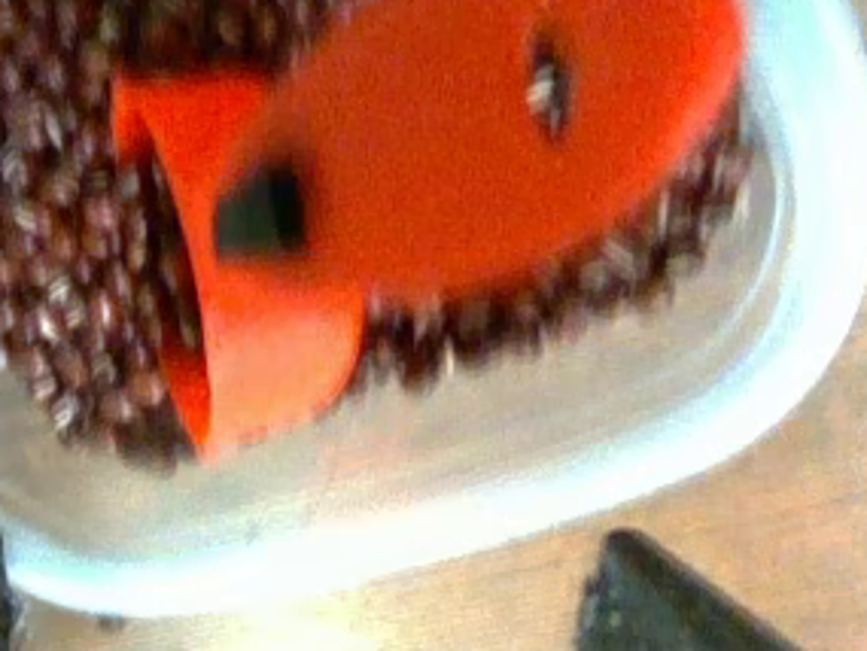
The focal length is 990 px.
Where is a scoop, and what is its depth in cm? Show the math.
Position in the image: (494, 107)
Opposite edges: (372, 3), (490, 286)
Size in the image = sqrt((490 - 372)^2 + (286 - 3)^2) = 307 px
Physical size ≈ 3.9 cm
Distance = focal length * physical size / size in the image = 990 * 3.9 / 307 = 12.6 cm
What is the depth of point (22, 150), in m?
0.168
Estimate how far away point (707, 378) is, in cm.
12.3
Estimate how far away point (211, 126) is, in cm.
14.8
